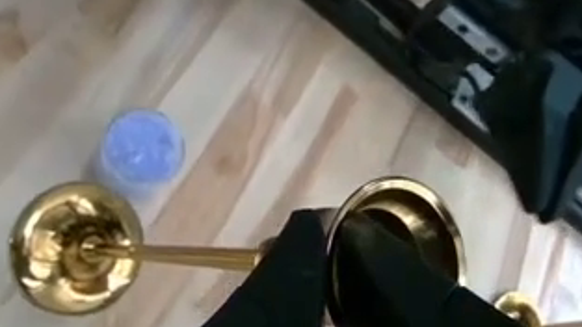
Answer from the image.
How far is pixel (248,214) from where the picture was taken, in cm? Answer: Approximately 44.1 centimeters.
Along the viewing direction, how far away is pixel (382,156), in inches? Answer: 20.5 inches, roughly.
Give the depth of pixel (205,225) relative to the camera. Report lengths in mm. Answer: Estimated at 423 millimeters.
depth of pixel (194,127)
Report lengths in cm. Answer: Pixel (194,127) sits about 44.2 centimeters away.
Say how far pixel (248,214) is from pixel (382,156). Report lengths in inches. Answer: It's about 5.5 inches.
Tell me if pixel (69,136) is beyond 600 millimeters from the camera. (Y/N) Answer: N
